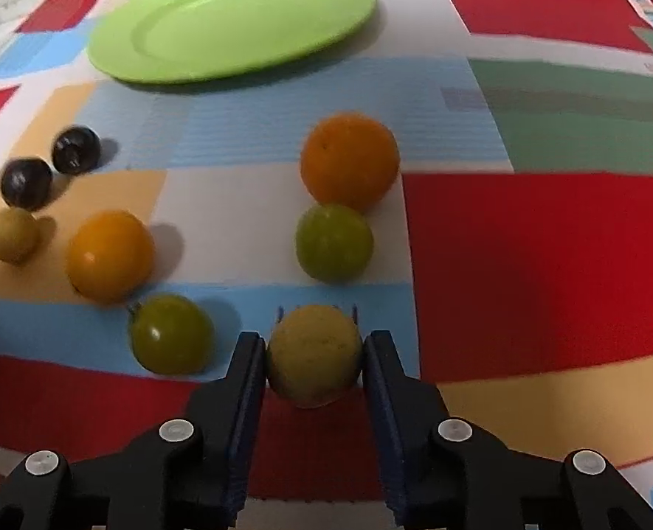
Q1. Relative to the camera, is the point at (467, 230) nearer than the green tomato at pixel (170, 333)? Answer yes or no.
A1. no

Q2. At which pixel can you see the patchwork cloth, and how far away, in centimeters?
A2. (565, 246), 17 cm

Q3. Point to a yellow fruit, then give the depth in centimeters.
A3. (315, 353), 11 cm

Q4. Distance of the point at (306, 486) from the lens? [centimeters] Round it.
A4. 13

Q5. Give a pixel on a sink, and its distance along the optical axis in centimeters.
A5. not in frame

Q6. Is a green round fruit visible? Answer yes or no.
A6. yes

